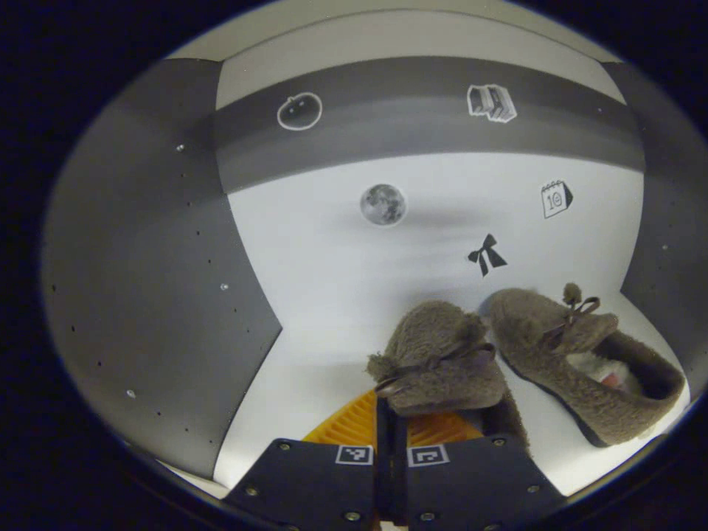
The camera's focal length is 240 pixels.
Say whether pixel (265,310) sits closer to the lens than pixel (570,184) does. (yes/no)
no
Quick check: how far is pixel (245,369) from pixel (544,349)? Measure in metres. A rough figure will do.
0.29
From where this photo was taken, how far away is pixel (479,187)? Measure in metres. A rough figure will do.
0.18
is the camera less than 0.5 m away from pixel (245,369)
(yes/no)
yes
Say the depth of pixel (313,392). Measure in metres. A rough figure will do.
0.21
